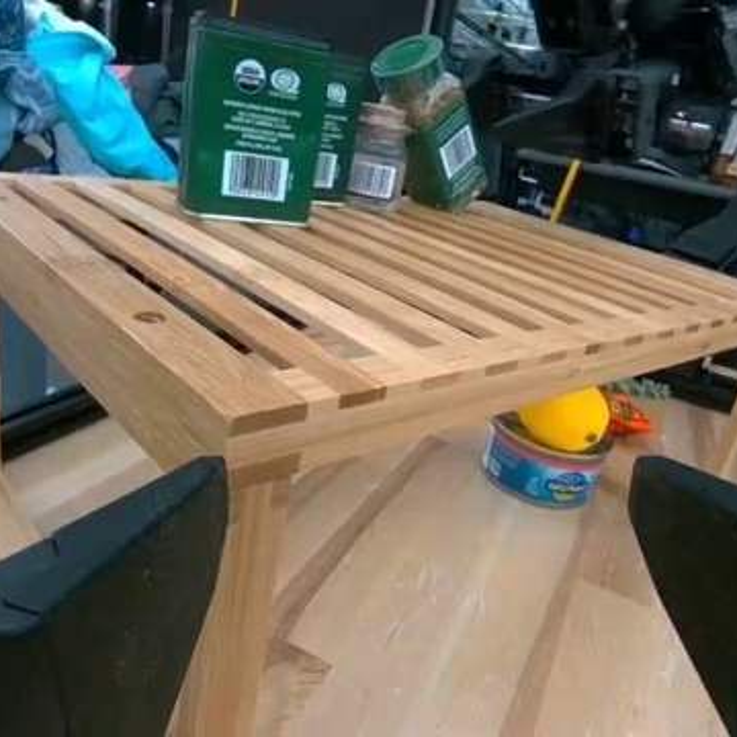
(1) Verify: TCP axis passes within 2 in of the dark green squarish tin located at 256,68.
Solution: No
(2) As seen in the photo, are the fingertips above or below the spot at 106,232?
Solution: In the photo, the fingertips are below the spot at 106,232.
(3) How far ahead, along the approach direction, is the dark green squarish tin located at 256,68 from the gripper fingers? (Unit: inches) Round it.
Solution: 8 in from the fingertips.
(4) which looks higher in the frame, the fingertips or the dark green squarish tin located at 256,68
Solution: In the frame, the dark green squarish tin located at 256,68 appears higher than the fingertips.
